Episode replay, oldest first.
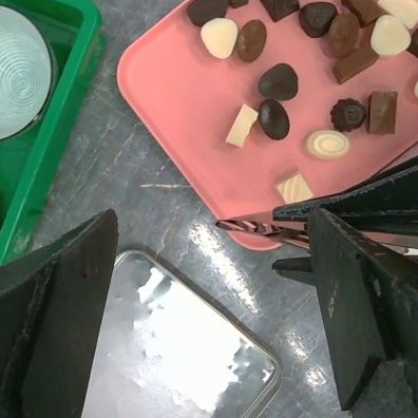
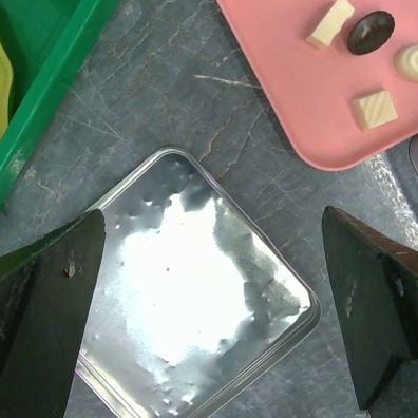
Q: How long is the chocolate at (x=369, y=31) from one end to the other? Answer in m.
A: 0.036 meters
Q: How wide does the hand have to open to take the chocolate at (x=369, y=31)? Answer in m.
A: 0.025 meters
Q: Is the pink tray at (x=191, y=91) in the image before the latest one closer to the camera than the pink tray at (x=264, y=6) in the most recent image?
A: no
